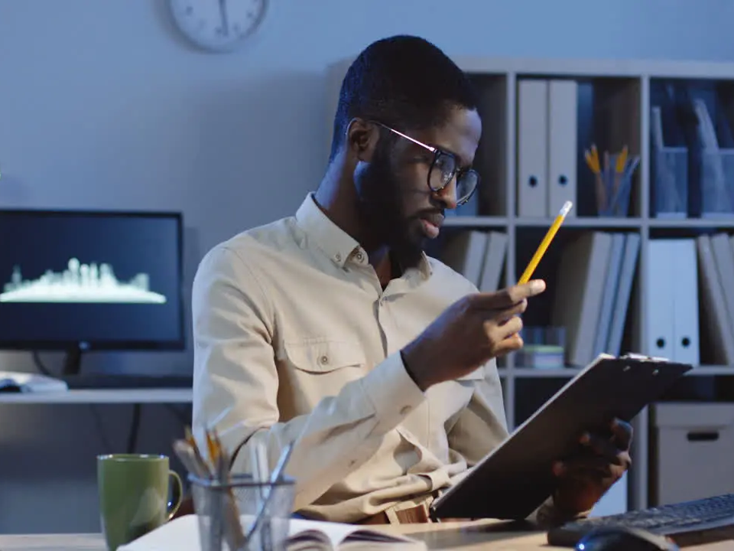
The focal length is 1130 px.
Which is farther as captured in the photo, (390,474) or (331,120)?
(331,120)

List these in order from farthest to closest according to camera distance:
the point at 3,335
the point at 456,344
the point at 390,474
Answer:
the point at 3,335 → the point at 390,474 → the point at 456,344

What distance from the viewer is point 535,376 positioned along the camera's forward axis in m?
2.93

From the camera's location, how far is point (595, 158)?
3.00 meters

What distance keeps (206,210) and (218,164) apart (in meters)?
0.14

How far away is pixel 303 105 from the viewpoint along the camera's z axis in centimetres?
323

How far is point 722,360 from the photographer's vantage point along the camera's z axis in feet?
9.90

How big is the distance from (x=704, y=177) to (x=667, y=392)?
0.64m

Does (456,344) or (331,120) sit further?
(331,120)

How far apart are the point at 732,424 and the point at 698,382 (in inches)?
11.2

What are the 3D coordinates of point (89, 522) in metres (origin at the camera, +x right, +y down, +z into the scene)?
(-0.77, 0.69, 3.15)

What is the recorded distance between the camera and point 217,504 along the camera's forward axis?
33.1 inches

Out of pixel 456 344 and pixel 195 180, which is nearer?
pixel 456 344

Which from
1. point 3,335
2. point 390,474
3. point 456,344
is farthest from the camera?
point 3,335

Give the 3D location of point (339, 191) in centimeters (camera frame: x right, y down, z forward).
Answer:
(-4, -12, 164)

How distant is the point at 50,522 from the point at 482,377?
72.9 inches

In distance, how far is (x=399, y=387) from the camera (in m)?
1.22

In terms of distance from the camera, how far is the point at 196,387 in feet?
4.83

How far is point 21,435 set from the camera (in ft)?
10.3

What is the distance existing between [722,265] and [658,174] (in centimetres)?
29

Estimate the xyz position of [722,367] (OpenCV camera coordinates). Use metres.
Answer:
(0.93, 0.24, 2.98)

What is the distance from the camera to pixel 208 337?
1.47m

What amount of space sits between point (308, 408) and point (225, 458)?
67 cm
